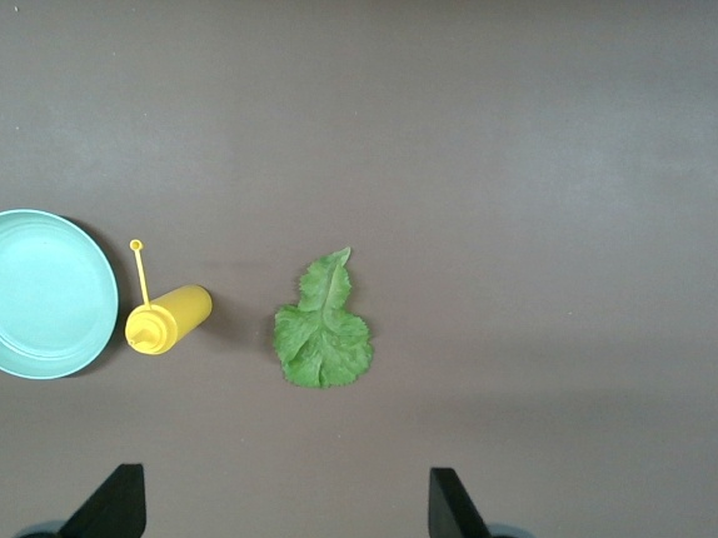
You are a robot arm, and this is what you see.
Is it wrong to say the leaf isn't to the right of the yellow squeeze bottle seen at [158, 324]?
1. no 2. yes
2. yes
Would it be wrong to deny that the yellow squeeze bottle seen at [158, 324] is to the left of the leaf, from the camera's perspective?
1. yes 2. no
1. yes
